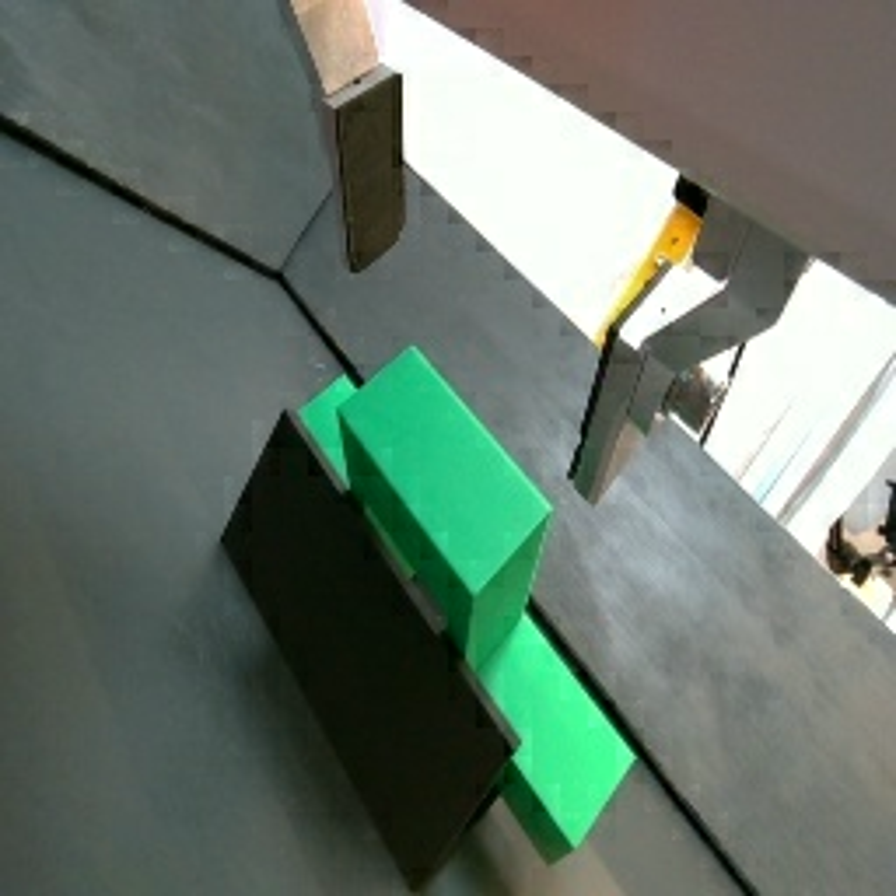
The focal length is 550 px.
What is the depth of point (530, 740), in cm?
17.8
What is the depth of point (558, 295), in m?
0.662
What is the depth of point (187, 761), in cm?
14.3
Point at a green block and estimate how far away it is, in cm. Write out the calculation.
Pixel: (456, 505)
Edges: (395, 540), (514, 459)
Size in the image = √((514 − 395)² + (540 − 459)²) = 144 px
Real size ≈ 4.0 cm
Depth = focal length × real size ÷ size in the image = 550 × 4.0 ÷ 144 = 15.3 cm
